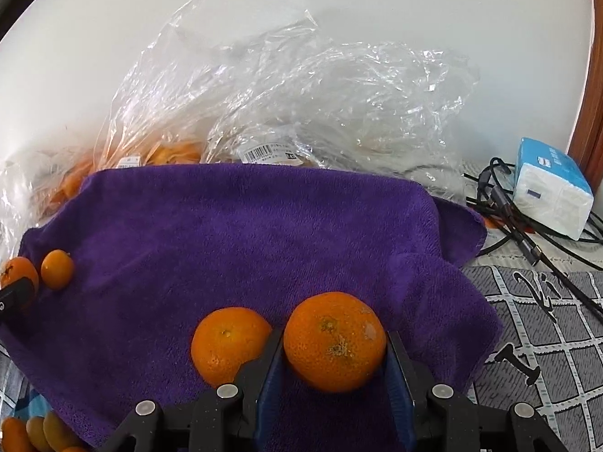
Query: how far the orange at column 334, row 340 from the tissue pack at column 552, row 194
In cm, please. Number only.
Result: 26.1
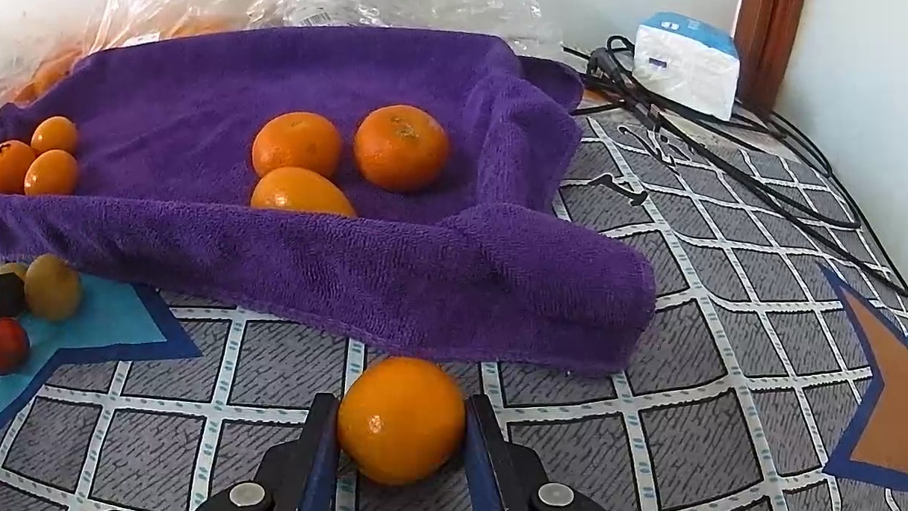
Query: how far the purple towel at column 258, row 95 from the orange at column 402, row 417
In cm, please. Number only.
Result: 24.9
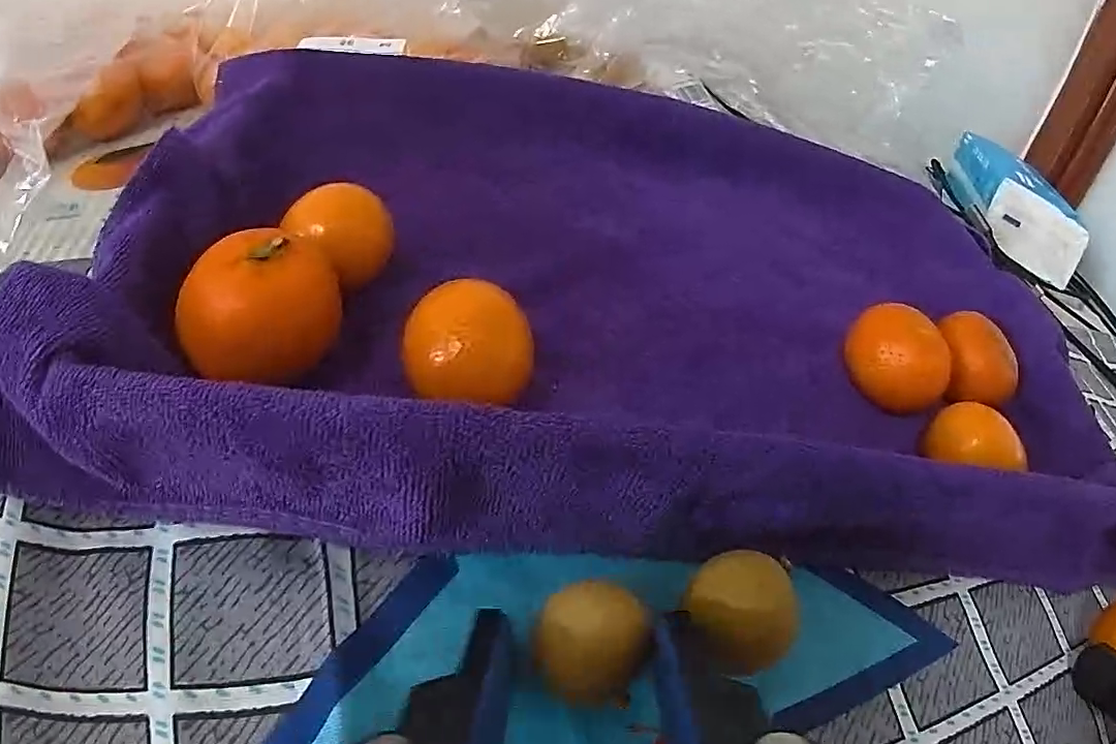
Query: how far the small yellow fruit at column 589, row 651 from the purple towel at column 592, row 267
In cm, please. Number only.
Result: 13.8
